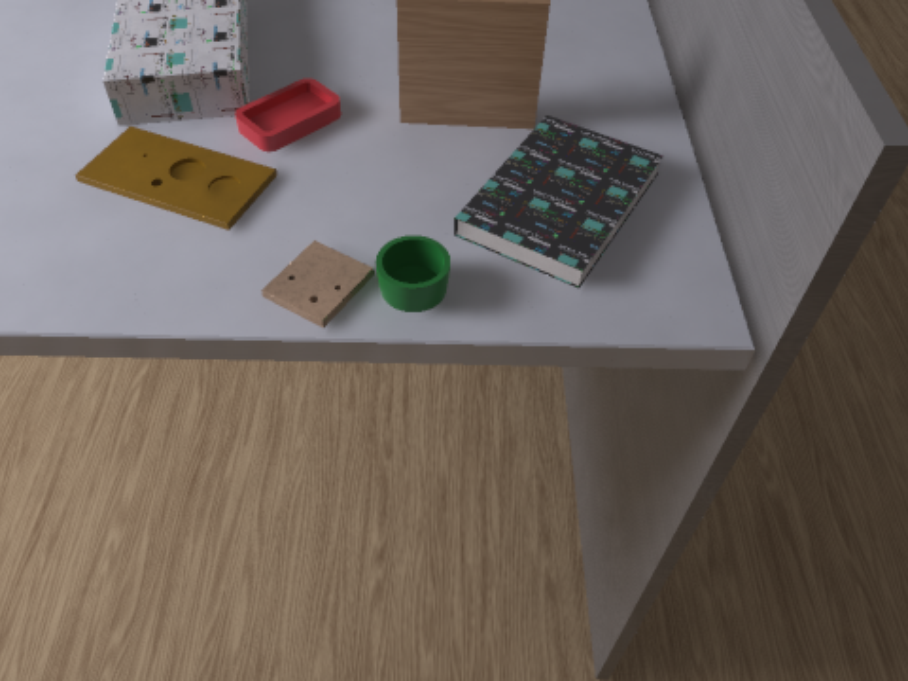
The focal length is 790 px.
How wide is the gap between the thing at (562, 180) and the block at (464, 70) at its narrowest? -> approx. 1 cm
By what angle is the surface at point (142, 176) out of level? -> approx. 1 degree
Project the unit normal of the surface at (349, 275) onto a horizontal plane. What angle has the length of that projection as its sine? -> approx. 1 degree
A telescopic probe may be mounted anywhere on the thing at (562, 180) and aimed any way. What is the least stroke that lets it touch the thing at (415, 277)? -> approx. 4 cm
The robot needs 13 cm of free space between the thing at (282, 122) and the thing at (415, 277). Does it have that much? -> yes
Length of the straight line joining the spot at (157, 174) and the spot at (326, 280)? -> approx. 22 cm
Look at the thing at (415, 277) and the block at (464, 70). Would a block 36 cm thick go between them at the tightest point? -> no
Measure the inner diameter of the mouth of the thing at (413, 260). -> approx. 5 cm
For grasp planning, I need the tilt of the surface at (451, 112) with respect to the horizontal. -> approx. 90 degrees
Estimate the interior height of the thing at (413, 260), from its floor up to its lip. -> approx. 3 cm
